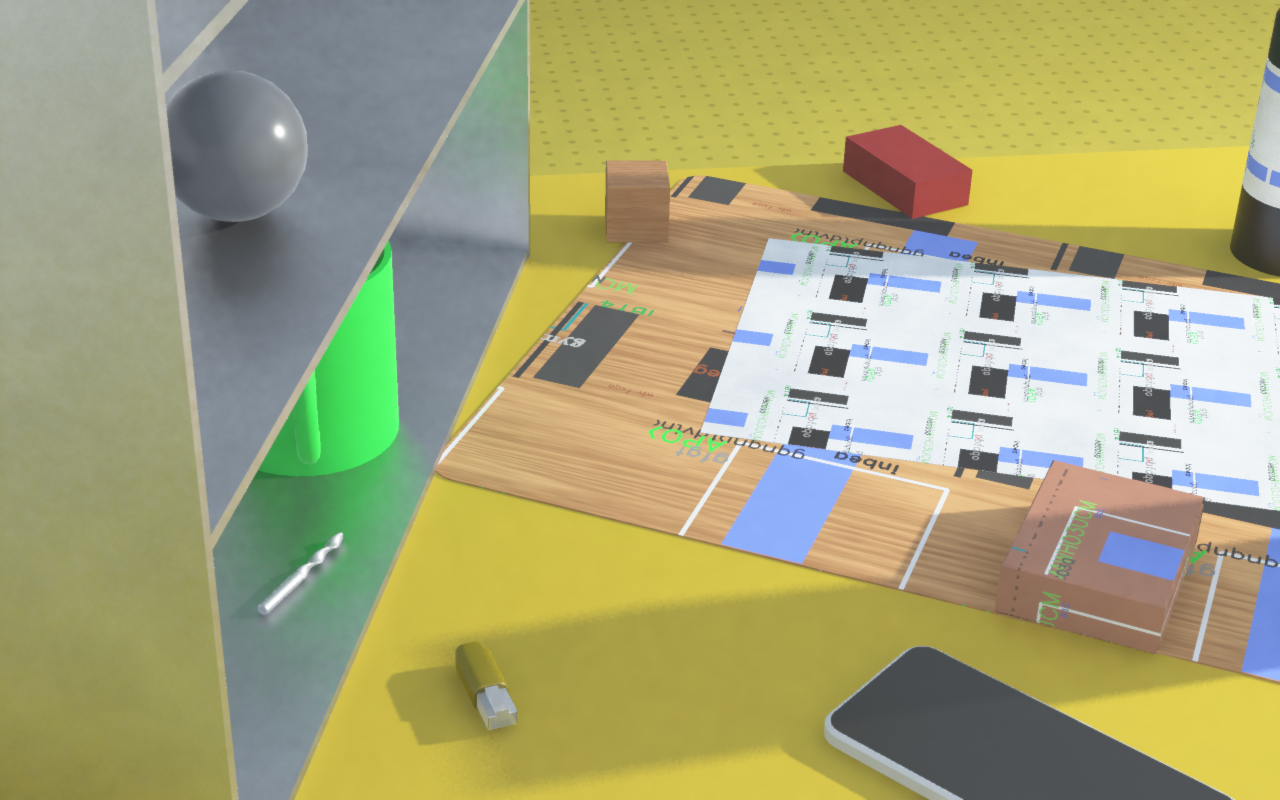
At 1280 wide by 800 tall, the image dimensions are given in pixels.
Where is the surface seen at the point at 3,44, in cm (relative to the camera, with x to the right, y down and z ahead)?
(-16.8, -9.4, 53.5)

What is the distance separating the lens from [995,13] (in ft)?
11.770

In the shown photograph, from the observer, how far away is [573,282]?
3.583 ft

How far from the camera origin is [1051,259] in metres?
1.127

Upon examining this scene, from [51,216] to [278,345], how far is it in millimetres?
164

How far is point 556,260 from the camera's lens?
1.113 meters

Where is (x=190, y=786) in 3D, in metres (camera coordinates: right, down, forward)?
(-0.148, 0.127, 0.666)

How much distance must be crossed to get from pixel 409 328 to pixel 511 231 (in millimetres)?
103

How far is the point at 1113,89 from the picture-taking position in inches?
130.08

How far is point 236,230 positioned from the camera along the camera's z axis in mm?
793

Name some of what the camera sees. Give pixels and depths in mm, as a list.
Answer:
- block (907,171): 1167 mm
- ball (235,145): 761 mm

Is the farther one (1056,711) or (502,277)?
(502,277)

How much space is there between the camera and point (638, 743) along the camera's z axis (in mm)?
776

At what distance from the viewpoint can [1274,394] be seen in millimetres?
1008

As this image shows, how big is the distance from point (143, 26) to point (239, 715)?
1.090ft

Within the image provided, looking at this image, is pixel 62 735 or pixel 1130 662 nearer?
pixel 62 735

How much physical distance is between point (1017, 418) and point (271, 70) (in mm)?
391
